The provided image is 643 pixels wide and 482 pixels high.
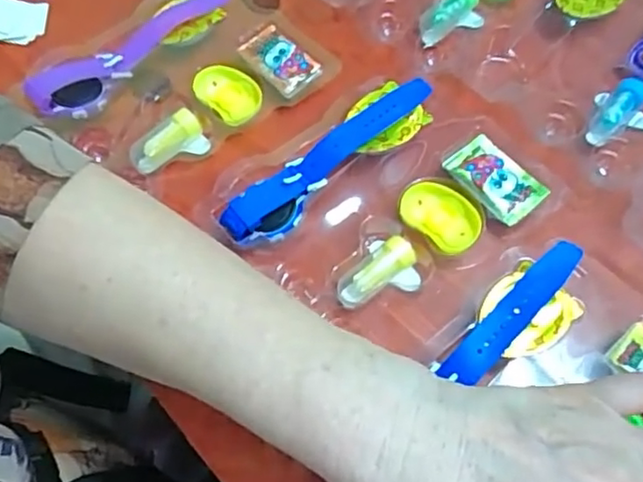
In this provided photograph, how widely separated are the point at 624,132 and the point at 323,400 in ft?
0.84

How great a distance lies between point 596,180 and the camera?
1.172 ft

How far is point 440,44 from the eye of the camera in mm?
405

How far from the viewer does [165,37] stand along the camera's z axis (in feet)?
1.31

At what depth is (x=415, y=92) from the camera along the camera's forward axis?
37.9 centimetres

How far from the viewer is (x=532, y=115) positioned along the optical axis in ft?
1.23

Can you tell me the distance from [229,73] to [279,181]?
3.66 inches

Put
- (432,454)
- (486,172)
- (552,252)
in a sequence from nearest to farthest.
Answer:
(432,454) → (552,252) → (486,172)

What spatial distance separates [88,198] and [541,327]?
220mm

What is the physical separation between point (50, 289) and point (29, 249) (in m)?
0.02

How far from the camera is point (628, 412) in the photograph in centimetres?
25.1

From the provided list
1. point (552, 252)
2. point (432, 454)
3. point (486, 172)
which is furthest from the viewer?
point (486, 172)

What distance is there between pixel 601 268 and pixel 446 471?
18.4cm

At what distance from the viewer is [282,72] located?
1.297ft

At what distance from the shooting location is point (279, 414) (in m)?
0.22

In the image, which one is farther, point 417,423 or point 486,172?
point 486,172

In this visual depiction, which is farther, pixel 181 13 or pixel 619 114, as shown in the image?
pixel 181 13

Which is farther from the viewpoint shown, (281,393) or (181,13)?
(181,13)

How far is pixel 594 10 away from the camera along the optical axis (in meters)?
0.41

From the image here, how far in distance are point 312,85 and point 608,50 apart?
188 millimetres

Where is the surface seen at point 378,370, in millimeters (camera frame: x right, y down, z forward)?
(22, 49, 236)

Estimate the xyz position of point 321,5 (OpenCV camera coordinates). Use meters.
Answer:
(0.000, -0.162, 0.431)

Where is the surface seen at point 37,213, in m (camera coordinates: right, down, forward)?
(-0.108, -0.011, 0.238)
